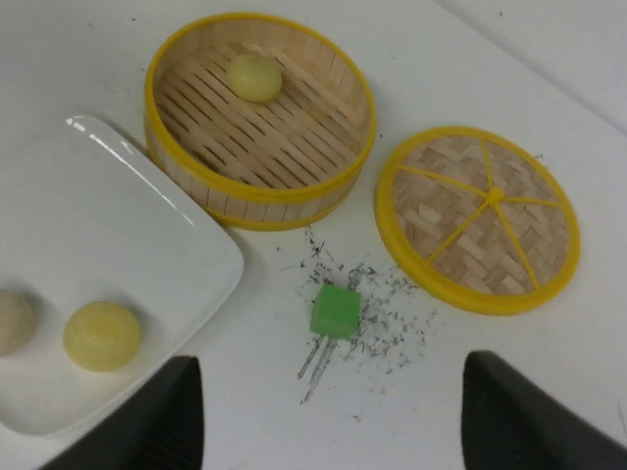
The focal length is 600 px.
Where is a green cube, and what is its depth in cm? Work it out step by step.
Location: (336, 310)
Endpoints: (330, 337), (343, 287)
Size in pixels = sqrt((343 - 330)**2 + (337 - 287)**2) = 52 px
True size ~ 4.3 cm
Distance from the camera = focal length * true size / size in pixels = 600 * 4.3 / 52 = 49.6 cm
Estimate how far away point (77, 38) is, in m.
0.601
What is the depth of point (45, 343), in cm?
46.0
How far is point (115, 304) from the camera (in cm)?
46.1
